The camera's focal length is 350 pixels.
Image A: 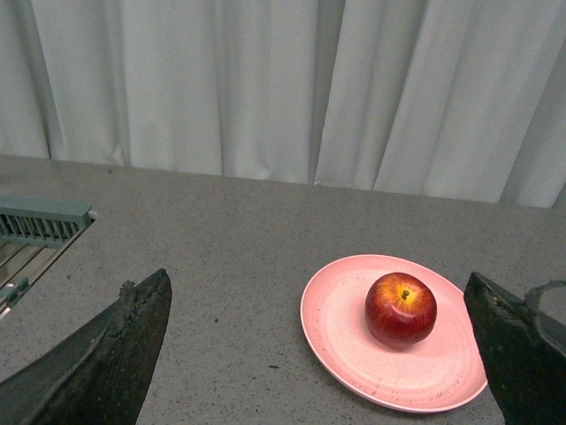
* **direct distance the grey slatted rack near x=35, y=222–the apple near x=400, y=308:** 25 inches
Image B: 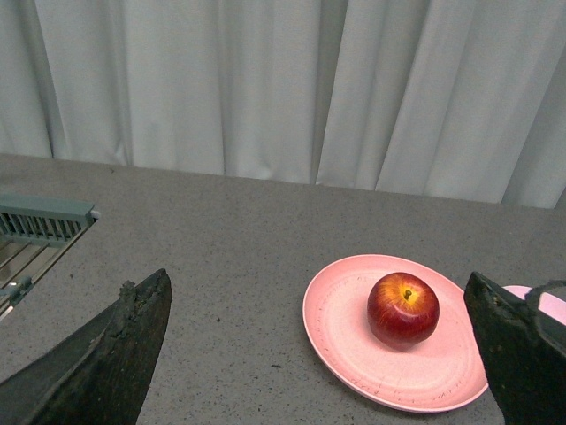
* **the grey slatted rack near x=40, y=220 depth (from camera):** 25 inches
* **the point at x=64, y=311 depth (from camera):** 17 inches
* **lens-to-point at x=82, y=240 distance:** 22 inches
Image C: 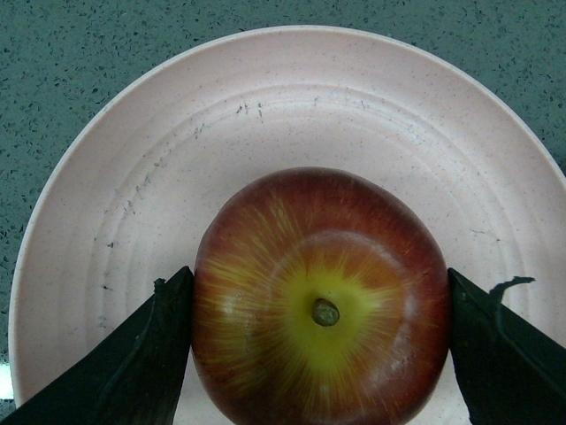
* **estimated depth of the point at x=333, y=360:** 3 inches
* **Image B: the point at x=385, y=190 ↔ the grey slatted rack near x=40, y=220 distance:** 27 inches
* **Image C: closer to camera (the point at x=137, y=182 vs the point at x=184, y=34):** the point at x=137, y=182
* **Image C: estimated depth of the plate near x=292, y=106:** 6 inches
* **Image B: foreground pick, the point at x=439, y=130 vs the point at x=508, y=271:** the point at x=508, y=271
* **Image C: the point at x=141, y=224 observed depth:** 6 inches
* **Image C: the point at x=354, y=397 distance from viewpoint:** 3 inches
